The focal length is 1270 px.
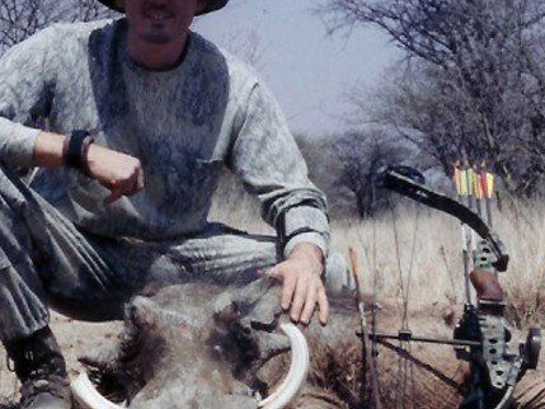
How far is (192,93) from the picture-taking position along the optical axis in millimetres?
4328

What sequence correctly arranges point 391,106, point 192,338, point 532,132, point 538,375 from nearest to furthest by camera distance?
point 192,338
point 538,375
point 532,132
point 391,106

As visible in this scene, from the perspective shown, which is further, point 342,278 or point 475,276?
point 342,278

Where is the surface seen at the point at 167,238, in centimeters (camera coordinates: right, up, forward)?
(-37, -12, 440)

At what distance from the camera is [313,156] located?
20.9 metres

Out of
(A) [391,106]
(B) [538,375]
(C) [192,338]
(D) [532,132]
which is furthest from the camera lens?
(A) [391,106]

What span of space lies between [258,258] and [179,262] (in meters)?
0.27

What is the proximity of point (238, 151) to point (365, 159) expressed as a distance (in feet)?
51.0

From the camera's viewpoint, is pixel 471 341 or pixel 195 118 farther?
pixel 195 118

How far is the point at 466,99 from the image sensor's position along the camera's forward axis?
1420 cm

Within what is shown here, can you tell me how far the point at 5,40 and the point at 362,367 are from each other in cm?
764

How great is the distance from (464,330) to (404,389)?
0.29 m

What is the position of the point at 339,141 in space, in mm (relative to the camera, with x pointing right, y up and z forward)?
(1107, 1034, 20869)

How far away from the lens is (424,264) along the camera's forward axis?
772 centimetres

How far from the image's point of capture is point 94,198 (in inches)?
170

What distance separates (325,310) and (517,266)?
348 centimetres

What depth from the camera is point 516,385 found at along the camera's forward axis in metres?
3.70

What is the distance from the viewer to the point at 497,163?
1282cm

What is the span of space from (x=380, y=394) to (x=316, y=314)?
328 millimetres

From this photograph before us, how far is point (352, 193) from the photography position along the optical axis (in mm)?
19833

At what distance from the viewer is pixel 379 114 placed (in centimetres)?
1762

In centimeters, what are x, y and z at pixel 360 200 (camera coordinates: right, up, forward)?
(107, 5, 1550)

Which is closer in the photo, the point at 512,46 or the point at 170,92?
the point at 170,92
